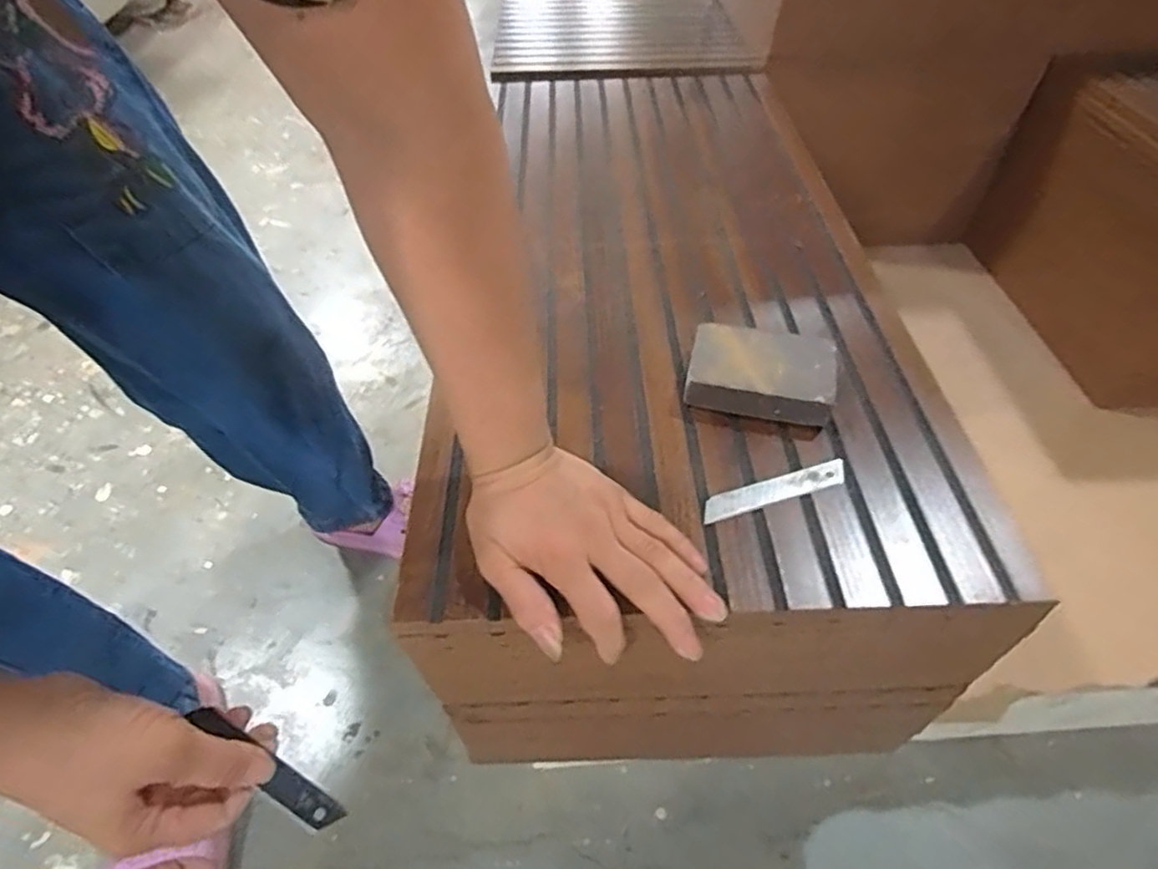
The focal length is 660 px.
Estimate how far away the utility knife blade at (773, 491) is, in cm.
42.3
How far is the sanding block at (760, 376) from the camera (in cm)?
47.9
